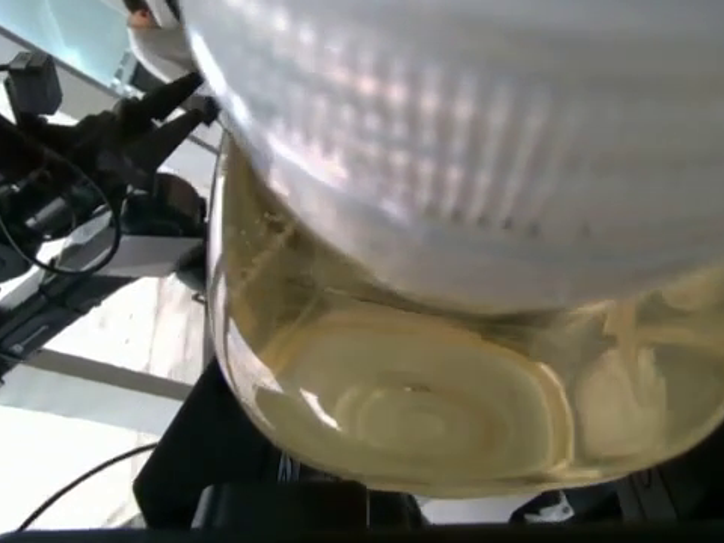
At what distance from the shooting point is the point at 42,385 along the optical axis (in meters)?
1.539

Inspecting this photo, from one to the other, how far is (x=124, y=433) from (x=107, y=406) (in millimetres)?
145

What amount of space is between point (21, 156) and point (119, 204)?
0.277ft

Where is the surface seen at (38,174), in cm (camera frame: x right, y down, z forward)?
(-28.2, -8.5, 44.8)

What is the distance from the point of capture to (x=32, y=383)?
1525mm

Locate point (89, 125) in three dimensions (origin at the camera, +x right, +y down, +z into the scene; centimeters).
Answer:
(-24.0, -12.9, 45.0)

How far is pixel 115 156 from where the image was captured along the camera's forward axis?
1.447ft

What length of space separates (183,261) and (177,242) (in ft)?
0.078

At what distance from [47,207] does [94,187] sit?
47 millimetres

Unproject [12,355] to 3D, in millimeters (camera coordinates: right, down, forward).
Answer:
(-375, 90, 555)

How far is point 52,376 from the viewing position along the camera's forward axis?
1.543m

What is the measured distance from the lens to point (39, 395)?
1545 millimetres

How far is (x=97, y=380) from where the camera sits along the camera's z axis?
161.3cm

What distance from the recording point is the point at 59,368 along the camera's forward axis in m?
1.562

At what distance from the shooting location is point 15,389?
1492mm

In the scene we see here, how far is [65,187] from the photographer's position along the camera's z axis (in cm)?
45.4
